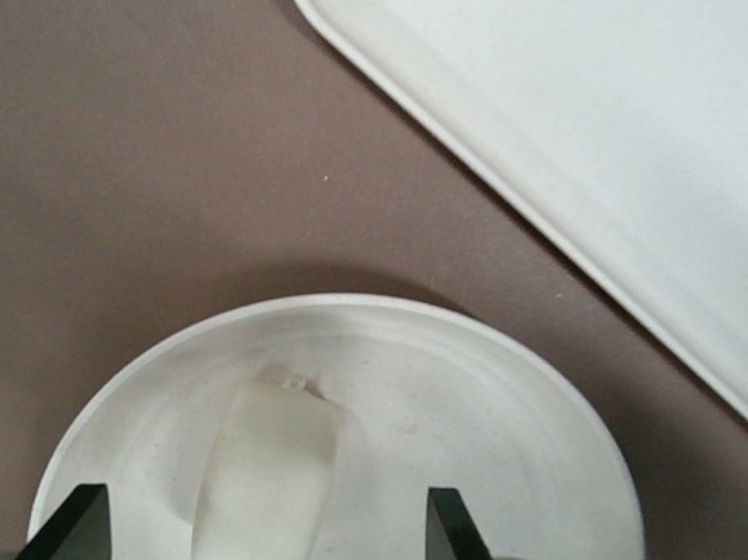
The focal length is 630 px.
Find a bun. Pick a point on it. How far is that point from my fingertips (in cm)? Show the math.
Where the fingertips would meet: pixel (266, 532), depth ≈ 16.4 cm
Bun: pixel (269, 489), depth ≈ 17.0 cm
Forward = object depth − fingertip depth = 17.0 − 16.4 = 0.6 cm
Right of the fingertips ≈ 0.0 cm
Down from the fingertips ≈ -0.9 cm
Straight-line distance = √(forward² + right² + down²) = √(0.6² + 0.0² + (-0.9)²) = 1.1 cm
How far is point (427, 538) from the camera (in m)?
0.15
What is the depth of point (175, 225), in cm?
19.8
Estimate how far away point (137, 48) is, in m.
0.19
